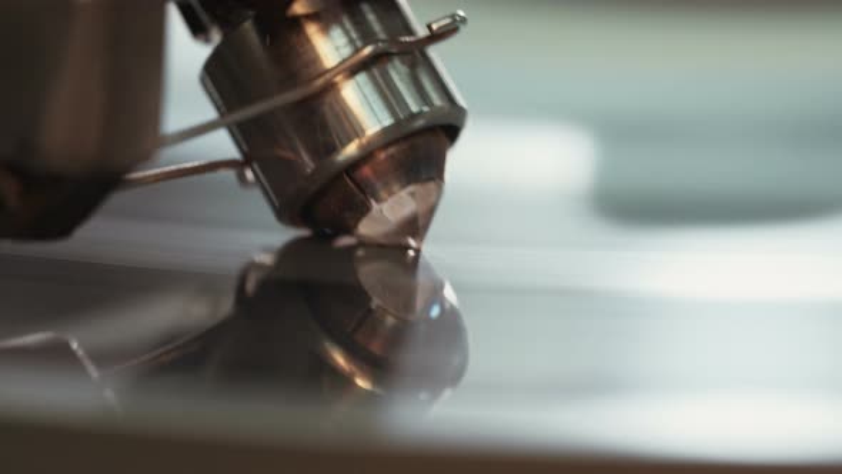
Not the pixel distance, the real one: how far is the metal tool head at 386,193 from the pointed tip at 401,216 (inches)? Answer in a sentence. The actual distance between the metal tool head at 386,193 and the pointed tip at 401,216 is close to 0.2 in.
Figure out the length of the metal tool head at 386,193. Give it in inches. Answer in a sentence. Measured along its longest side, the metal tool head at 386,193 is about 0.5 in.
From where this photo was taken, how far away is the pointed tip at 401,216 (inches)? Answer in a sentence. The z-distance from the camera to the pointed tip at 401,216 is 6.2 in.
